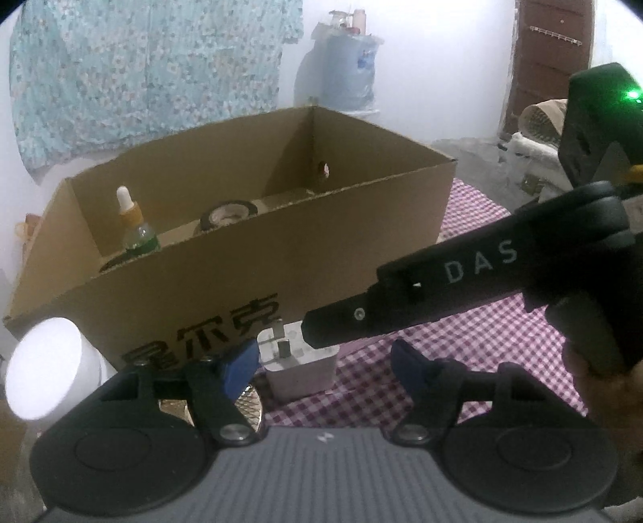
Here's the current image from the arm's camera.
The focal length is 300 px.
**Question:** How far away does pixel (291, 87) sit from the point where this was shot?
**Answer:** 135.6 centimetres

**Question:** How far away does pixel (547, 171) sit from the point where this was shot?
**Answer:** 55.1 centimetres

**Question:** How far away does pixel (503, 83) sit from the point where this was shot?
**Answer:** 211.1 centimetres

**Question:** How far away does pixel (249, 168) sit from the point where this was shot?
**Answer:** 35.7 centimetres

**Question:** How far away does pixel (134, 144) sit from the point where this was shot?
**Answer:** 107.7 centimetres

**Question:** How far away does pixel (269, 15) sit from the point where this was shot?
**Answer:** 102.5 centimetres

